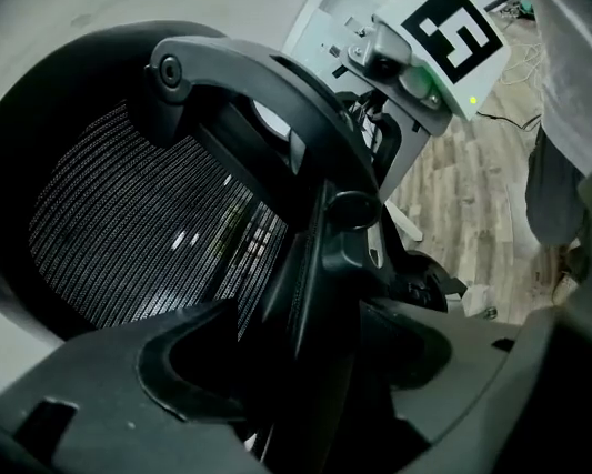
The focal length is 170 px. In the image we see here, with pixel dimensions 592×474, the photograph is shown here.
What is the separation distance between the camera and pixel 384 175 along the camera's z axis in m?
0.130

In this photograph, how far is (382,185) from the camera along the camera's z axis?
13.3 cm

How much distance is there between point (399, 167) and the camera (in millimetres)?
122

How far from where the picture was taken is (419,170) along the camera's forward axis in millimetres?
1605

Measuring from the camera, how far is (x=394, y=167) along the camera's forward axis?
12.3cm

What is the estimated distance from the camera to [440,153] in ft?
4.536

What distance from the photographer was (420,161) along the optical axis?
162.7 centimetres
